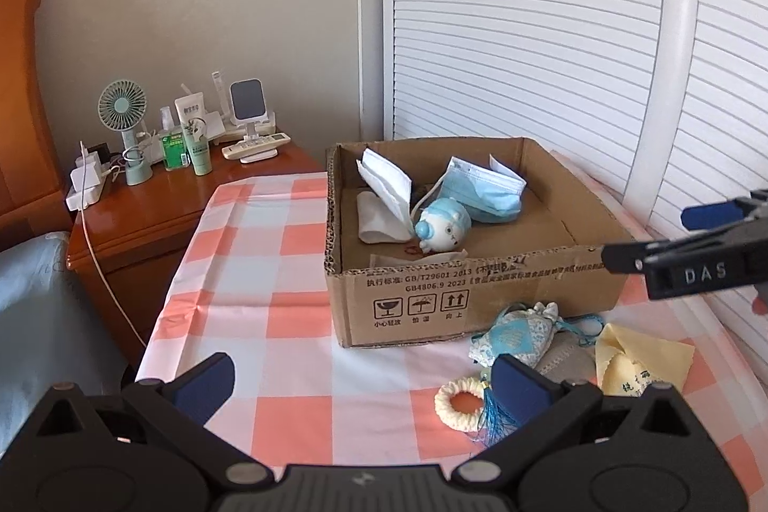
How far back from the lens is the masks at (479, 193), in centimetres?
40.8 cm
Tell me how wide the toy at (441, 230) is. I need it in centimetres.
5.5 cm
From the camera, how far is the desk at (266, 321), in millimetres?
333 mm
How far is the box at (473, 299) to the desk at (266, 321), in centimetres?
17.4 cm
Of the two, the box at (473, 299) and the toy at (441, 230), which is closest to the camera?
The box
